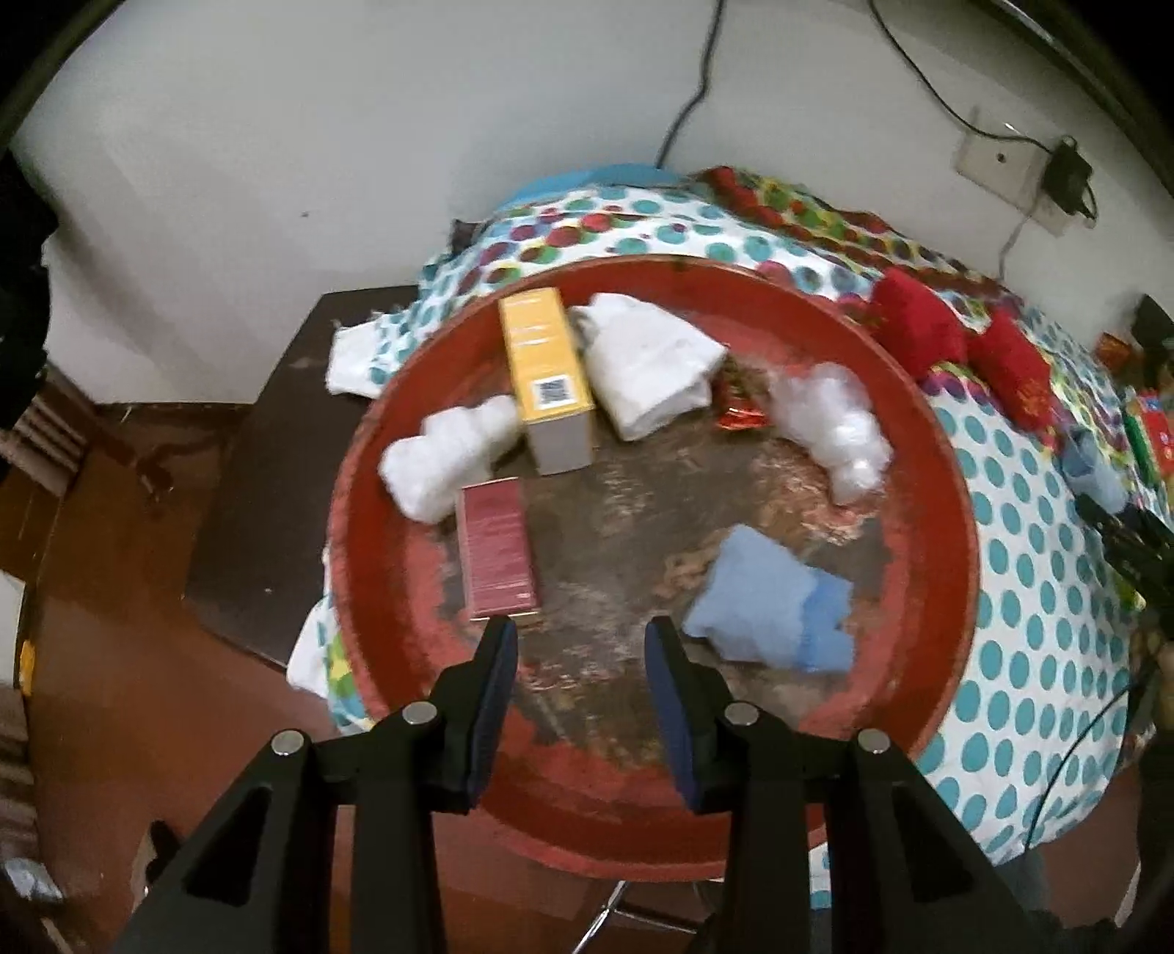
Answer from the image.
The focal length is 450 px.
Q1. How broad is the yellow box at pixel (552, 392)?
A. 0.060 m
B. 0.032 m
A1. B.

Q2. Estimate the distance between the camera and the dark red box at pixel (491, 514).
A. 0.054 m
B. 0.193 m
C. 0.102 m
A2. B.

